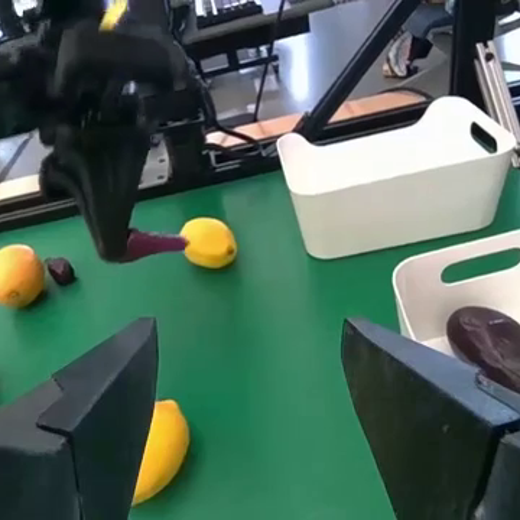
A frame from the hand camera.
### Which side should I shove the dark purple eggplant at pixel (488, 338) from, right or left, so it slides out of the frame across the closer side edge?
Left.

### After a quarter turn to the right, which edge would the dark purple eggplant be closer to, the top or bottom?
Bottom.

